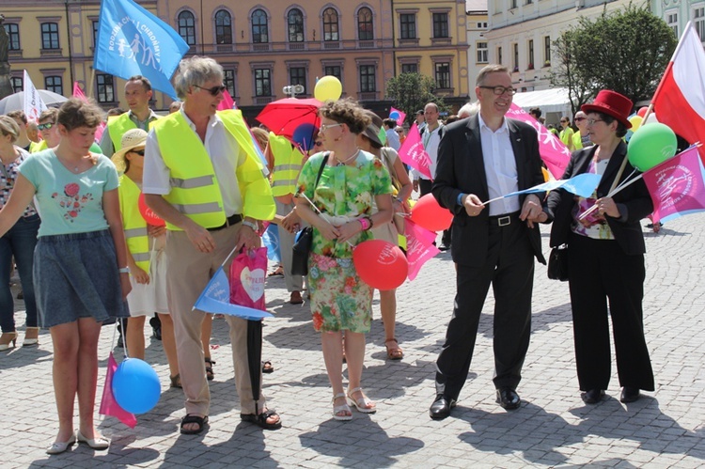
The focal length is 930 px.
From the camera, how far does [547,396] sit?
234 inches

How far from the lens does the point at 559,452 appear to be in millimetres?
4879

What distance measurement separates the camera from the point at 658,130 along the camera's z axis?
5375 millimetres

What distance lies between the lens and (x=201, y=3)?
70.4m

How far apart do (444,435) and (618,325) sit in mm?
1372

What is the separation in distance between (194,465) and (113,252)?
1279mm

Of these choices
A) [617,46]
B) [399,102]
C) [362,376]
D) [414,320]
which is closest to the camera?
[362,376]

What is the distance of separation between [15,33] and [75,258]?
70.0m

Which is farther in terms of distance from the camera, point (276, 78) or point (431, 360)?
point (276, 78)

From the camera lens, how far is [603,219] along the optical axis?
224 inches

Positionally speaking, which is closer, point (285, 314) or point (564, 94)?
point (285, 314)

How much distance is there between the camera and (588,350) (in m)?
5.84

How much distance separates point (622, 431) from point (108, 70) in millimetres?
5315

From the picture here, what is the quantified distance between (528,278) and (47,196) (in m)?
2.86

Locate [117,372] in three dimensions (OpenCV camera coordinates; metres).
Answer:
(-1.31, 0.77, 5.20)

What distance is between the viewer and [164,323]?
6480 mm

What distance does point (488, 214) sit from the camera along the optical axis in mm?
5617

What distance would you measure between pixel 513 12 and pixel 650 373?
6214 centimetres

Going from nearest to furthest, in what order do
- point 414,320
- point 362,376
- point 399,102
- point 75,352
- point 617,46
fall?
point 75,352 → point 362,376 → point 414,320 → point 617,46 → point 399,102

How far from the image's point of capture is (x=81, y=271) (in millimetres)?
5113

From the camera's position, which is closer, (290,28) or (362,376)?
(362,376)

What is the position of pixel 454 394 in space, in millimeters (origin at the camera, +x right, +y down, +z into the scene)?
(624, 978, 5703)

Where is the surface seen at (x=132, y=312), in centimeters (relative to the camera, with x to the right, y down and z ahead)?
(-150, 53, 634)
